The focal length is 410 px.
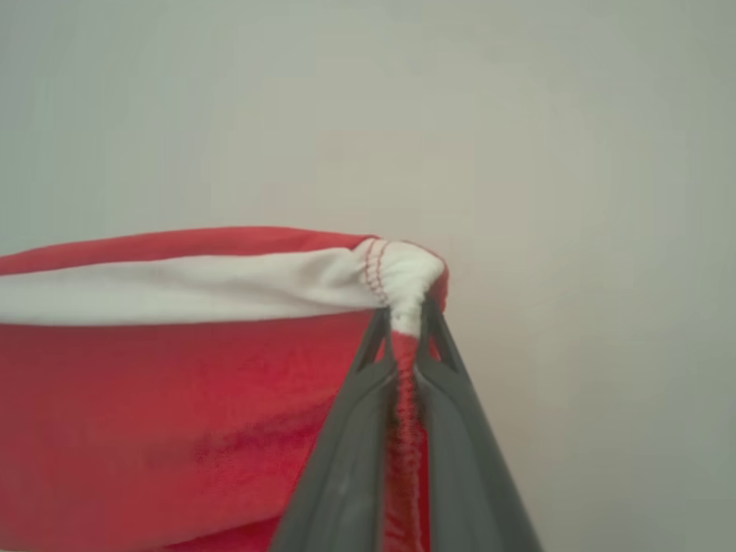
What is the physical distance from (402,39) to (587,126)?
0.162m

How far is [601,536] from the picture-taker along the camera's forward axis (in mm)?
356

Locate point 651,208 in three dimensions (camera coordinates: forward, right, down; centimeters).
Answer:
(29.5, 22.4, -5.5)

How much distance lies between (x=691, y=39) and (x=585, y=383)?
0.284m

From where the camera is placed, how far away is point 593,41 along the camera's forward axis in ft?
0.957

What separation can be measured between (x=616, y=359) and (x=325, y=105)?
332 millimetres

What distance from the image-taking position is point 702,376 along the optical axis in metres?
0.295

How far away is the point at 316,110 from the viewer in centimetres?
35.6

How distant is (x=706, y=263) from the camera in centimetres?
28.3

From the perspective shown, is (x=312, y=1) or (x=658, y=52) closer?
(x=658, y=52)

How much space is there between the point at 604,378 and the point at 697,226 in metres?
0.147

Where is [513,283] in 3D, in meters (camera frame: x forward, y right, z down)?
(0.348, 0.131, 0.006)

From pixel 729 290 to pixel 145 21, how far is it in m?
0.541

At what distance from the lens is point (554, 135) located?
1.027 feet

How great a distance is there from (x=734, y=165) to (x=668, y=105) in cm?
6.6

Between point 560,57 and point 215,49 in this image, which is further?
point 215,49

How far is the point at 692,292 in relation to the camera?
290 millimetres

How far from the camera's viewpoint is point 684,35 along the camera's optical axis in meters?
0.271

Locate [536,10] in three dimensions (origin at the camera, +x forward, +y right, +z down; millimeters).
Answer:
(302, 128, -205)

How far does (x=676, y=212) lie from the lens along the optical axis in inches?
11.32

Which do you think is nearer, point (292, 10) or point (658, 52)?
point (658, 52)
